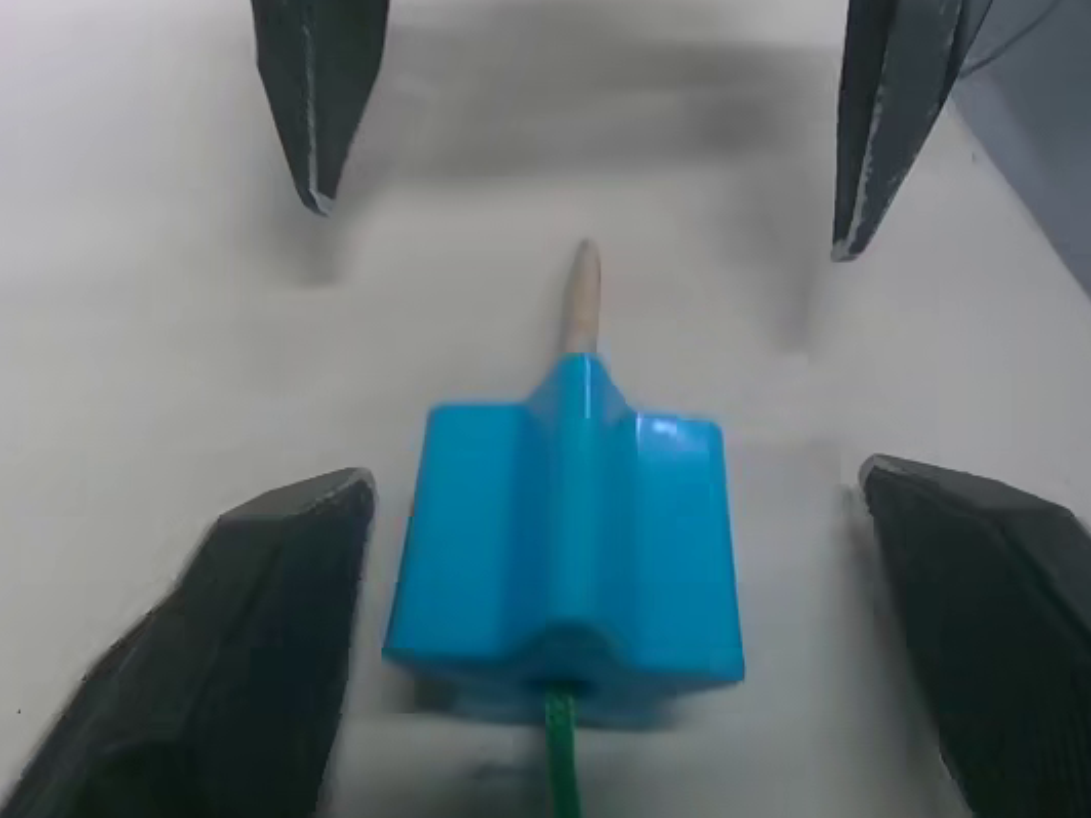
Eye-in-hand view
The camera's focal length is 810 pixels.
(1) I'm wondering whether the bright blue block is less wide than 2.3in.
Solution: yes
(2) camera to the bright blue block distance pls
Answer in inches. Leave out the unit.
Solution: 2.9
